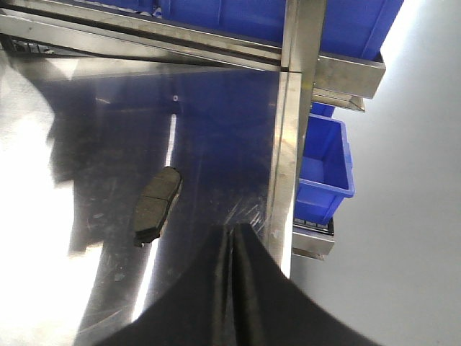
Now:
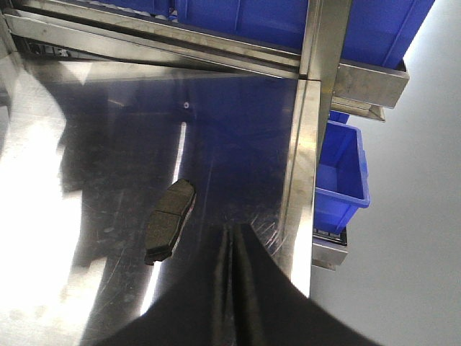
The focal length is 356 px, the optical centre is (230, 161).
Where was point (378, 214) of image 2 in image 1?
[364, 205]
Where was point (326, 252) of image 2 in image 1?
[314, 242]
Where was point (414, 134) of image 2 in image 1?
[398, 127]
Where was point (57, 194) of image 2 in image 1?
[48, 183]
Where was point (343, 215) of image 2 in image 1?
[330, 205]
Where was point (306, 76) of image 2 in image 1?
[287, 68]
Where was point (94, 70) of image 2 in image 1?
[80, 66]
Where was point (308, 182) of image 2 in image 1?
[289, 167]
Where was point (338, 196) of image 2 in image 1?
[324, 187]
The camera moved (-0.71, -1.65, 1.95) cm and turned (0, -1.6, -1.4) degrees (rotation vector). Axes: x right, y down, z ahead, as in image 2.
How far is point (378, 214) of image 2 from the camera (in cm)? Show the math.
Match in image 1: (364, 205)
Lens distortion: small
Without the rotation = (364, 205) rotated by (0, 1.6, 1.4) degrees = (374, 209)
Disparity in y = 209 − 214 = -5 px, too small to triangulate
Depth by eye ≈ 143.3 cm
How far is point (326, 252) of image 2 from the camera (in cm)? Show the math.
Match in image 1: (314, 242)
Lens distortion: small
Without the rotation = (314, 242) rotated by (0, 1.6, 1.4) degrees = (323, 245)
Disparity in y = 245 − 252 = -7 px, too small to triangulate
Depth by eye ≈ 104.1 cm
